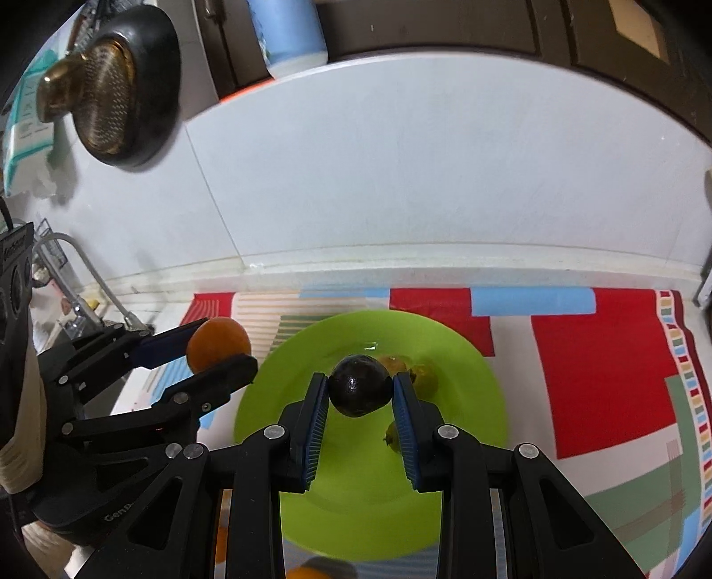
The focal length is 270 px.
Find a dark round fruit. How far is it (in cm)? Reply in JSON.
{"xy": [359, 385], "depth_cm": 11.2}
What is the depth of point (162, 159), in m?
0.23
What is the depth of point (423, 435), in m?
0.08
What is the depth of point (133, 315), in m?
0.34
